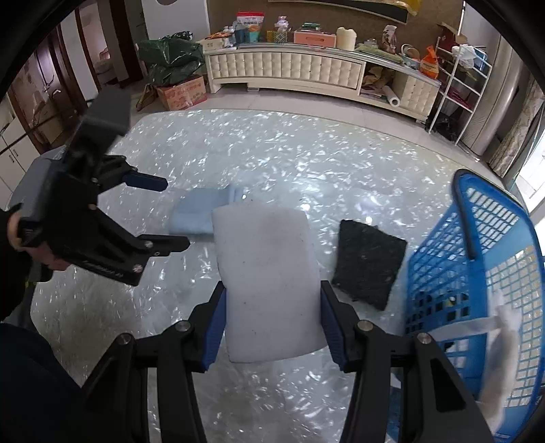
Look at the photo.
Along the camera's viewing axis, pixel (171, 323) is 19 cm out.
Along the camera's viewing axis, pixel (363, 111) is 118 cm out.
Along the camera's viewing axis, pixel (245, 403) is 15 cm out.
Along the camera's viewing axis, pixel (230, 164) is 30 cm out.
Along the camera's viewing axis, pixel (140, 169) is 31 cm out.
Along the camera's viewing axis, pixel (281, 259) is 12 cm out.
